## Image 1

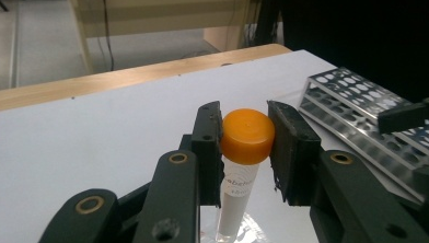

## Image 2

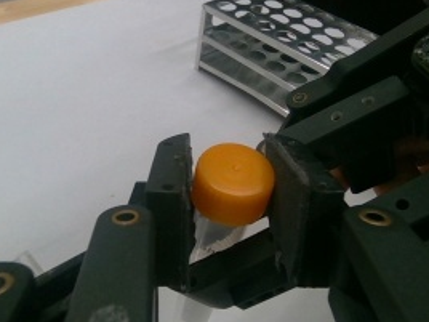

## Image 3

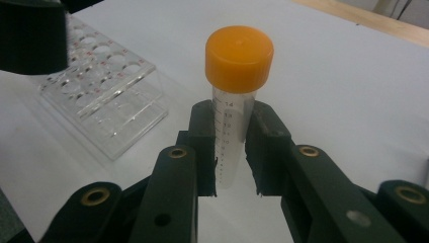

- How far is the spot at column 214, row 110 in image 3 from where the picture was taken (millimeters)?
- Estimated at 85 mm.
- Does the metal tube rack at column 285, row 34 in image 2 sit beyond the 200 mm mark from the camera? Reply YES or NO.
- YES
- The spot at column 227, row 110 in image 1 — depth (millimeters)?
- It's roughly 423 mm from the lens.
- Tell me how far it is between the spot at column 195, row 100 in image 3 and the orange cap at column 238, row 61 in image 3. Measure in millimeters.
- Roughly 213 mm in a straight line.
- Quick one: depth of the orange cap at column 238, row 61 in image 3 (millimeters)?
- Somewhere near 58 mm.
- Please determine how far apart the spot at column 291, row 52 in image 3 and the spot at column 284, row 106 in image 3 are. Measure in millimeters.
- Estimated: 106 mm.
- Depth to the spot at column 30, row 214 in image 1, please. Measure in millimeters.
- Estimated at 251 mm.
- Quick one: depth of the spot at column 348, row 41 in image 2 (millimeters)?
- Depth: 317 mm.
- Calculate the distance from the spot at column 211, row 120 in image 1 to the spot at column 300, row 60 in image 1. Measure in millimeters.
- About 597 mm, straight-line.
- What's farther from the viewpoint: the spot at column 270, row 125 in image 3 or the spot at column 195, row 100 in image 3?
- It's the spot at column 195, row 100 in image 3.
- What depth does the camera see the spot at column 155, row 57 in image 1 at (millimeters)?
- Maybe 1993 mm.
